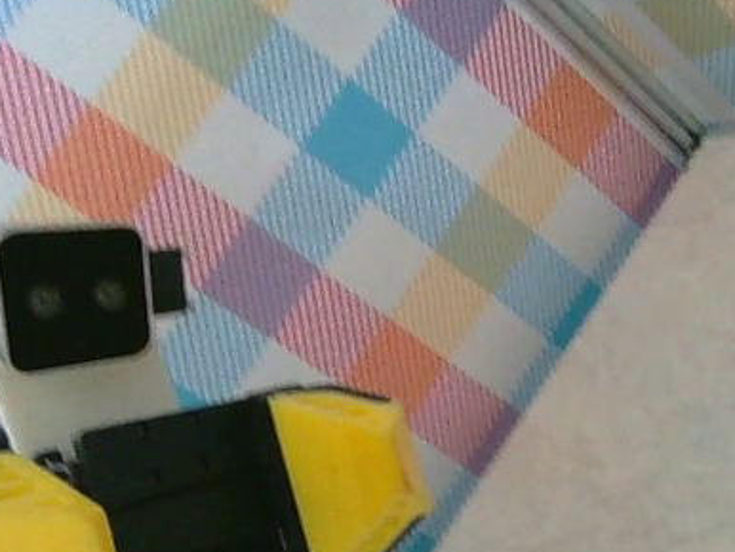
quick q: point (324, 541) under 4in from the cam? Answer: No
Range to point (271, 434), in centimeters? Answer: ~23cm
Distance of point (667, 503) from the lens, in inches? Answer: ~20in
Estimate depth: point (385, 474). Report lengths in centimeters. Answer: ~18cm
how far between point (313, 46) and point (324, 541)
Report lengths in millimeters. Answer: ~635mm
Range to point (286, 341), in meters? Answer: ~0.77m
